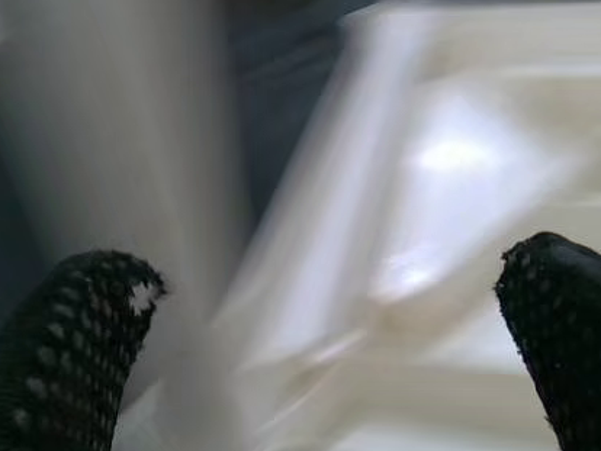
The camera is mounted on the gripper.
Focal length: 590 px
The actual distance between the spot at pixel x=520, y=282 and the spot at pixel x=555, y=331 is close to 1.1 centimetres.
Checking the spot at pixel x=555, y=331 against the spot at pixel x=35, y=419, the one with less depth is the spot at pixel x=35, y=419.
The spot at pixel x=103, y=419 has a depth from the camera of 7.6 centimetres.
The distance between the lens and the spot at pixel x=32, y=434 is 6.0 centimetres.
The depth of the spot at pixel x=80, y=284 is 7.8 centimetres.
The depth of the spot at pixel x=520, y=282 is 9.3 centimetres.
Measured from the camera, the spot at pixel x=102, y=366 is 7.7 centimetres away.
